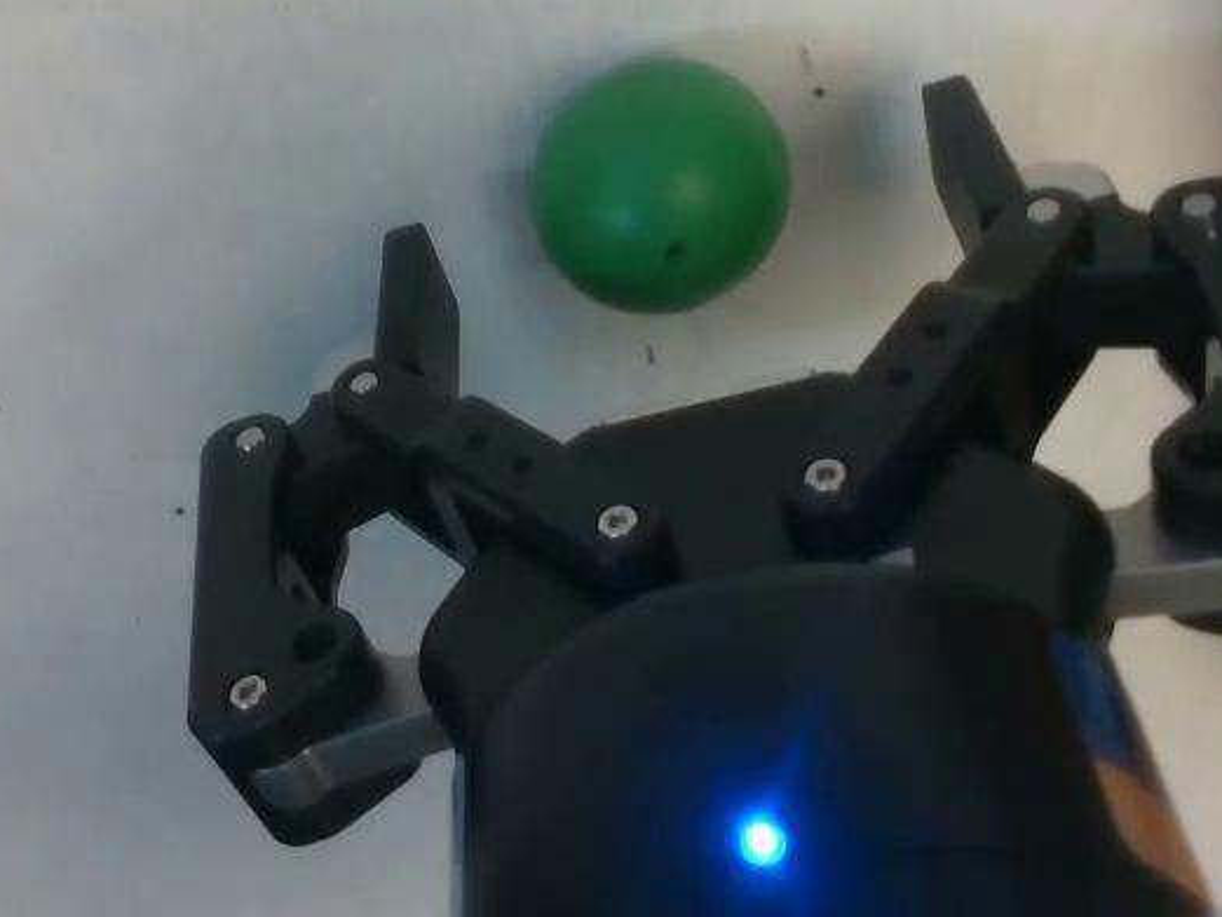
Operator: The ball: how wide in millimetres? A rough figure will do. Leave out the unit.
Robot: 43
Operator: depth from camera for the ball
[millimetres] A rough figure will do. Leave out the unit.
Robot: 221
